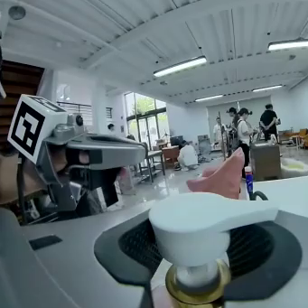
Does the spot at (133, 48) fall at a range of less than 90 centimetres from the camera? no
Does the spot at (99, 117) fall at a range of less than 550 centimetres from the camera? yes
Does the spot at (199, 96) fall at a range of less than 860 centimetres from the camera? yes
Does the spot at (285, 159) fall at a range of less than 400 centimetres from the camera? yes
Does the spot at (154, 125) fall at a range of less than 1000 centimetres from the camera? yes
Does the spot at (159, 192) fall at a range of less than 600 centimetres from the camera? yes
